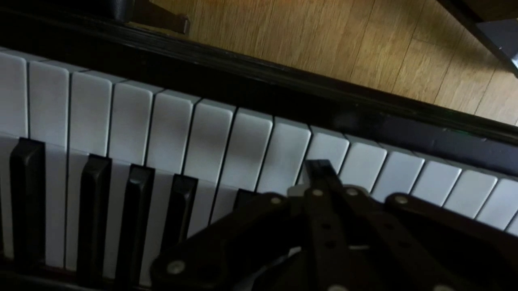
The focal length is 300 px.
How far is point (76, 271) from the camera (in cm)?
20.2
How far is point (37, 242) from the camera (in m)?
0.201
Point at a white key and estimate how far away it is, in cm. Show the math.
Position in the image: (252, 122)
Edges: (224, 165), (259, 173)
Size in the image = √((259 - 224)² + (173 - 165)²) = 36 px
Real size ≈ 2.2 cm
Distance from the camera = focal length × real size / size in the image = 300 × 2.2 / 36 = 18.3 cm
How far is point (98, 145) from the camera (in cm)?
18.0
